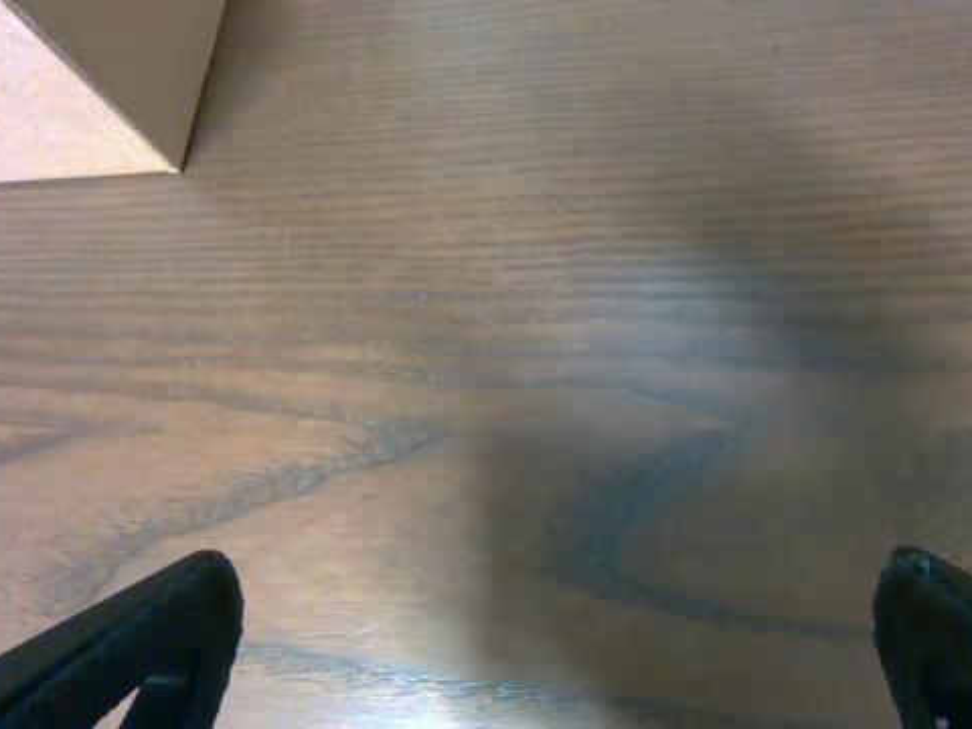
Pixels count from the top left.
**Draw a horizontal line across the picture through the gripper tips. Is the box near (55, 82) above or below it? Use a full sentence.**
In the picture, the box near (55, 82) is above the gripper tips.

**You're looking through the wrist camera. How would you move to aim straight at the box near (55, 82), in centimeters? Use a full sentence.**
In its own frame, the gripper should go toward the box by 14.5 cm to the left and 6.7 cm up.

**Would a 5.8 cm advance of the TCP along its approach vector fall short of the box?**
yes

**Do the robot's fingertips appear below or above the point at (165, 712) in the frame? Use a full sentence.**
In the frame, the robot's fingertips are above the point at (165, 712).

